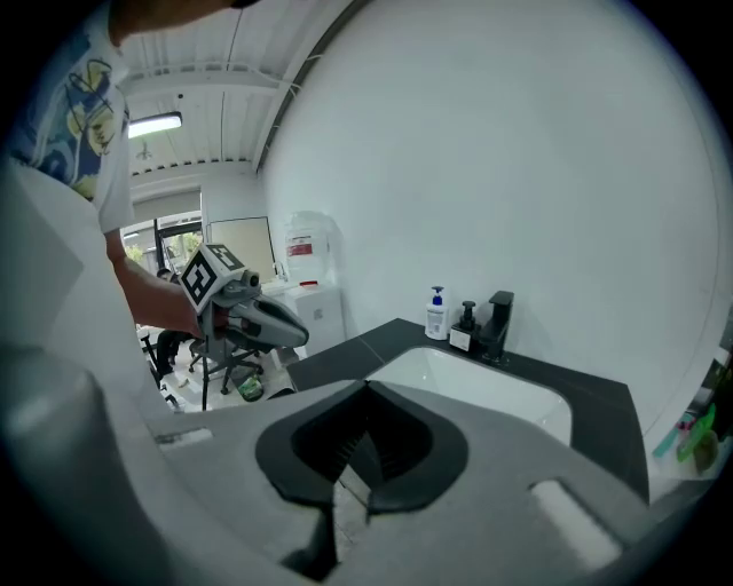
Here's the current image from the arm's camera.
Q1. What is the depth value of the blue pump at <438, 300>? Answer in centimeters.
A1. 50

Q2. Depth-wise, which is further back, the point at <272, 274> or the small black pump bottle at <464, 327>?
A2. point at <272, 274>

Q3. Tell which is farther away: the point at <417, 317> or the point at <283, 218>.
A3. point at <283, 218>

